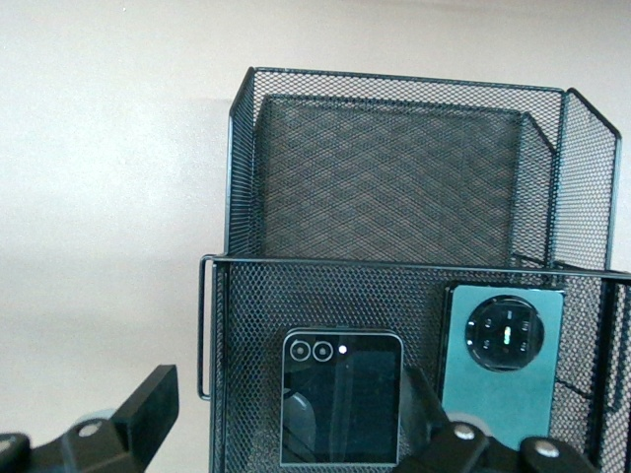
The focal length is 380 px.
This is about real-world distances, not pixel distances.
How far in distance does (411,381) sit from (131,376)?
0.32 m

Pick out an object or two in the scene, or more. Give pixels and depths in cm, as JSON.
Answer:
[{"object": "small black phone", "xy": [341, 396], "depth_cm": 22.9}, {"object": "long dark green phone", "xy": [504, 366], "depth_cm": 22.6}]

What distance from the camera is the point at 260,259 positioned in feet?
0.70

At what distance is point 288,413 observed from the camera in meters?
0.23

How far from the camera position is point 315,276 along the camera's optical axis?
0.761ft

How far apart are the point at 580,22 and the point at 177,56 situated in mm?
379

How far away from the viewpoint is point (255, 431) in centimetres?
24.0

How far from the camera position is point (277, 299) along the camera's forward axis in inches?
9.24

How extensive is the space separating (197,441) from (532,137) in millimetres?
424

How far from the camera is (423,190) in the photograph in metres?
0.36

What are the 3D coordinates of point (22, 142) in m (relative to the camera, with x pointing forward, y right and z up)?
(0.351, -0.275, 0.089)

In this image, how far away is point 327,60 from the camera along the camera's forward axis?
35.5 cm

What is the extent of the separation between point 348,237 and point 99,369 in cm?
27.0

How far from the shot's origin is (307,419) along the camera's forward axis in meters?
0.23

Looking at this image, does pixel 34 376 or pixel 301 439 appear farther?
pixel 34 376

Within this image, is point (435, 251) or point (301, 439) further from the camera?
point (435, 251)

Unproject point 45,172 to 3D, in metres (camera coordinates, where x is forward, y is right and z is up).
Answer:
(0.353, -0.254, 0.061)
